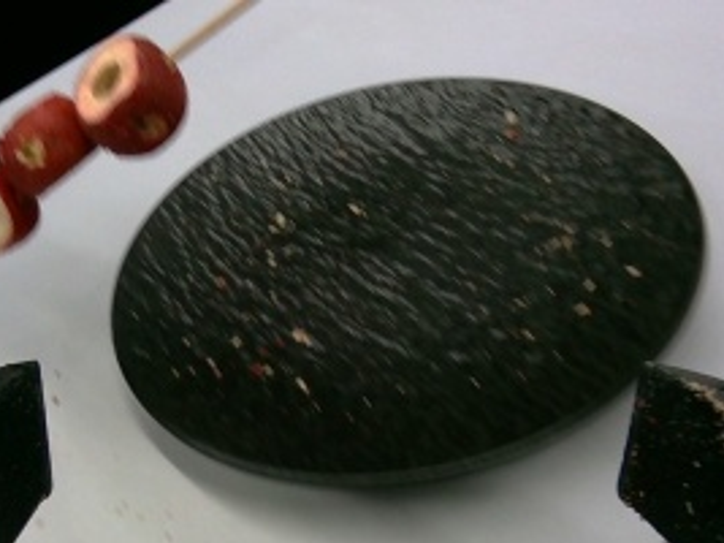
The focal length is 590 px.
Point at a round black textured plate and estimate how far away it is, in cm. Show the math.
Position in the image: (408, 275)
Edges: (111, 321), (703, 242)
Size in the image = sqrt((703 - 111)^2 + (321 - 242)^2) = 597 px
Actual size: about 20.0 cm
Distance from the camera = focal length * actual size / size in the image = 590 * 20.0 / 597 = 19.8 cm
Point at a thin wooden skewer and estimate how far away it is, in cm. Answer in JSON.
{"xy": [193, 44], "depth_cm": 44.8}
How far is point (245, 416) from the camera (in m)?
0.188
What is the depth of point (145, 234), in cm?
25.9
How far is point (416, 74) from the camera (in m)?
0.326
